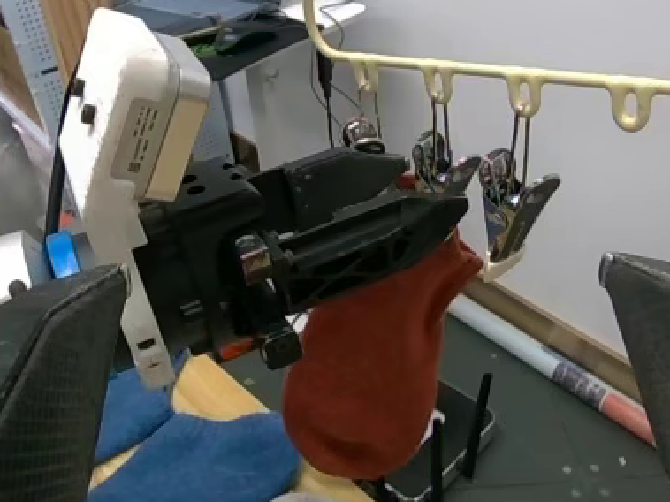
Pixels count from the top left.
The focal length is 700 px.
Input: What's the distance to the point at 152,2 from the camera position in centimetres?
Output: Close to 140.6 cm.
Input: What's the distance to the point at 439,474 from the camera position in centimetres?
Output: Close to 108.1 cm.
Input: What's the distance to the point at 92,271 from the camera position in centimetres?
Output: Close to 10.0 cm.
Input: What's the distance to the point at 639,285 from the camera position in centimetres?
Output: Close to 10.0 cm.
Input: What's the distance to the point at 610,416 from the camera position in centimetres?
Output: Close to 125.1 cm.
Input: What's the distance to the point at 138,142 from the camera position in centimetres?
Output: Close to 16.4 cm.
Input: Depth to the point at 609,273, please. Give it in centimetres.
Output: Its depth is about 11.1 cm.
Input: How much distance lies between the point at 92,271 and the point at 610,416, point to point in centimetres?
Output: Somewhere around 129.4 cm.
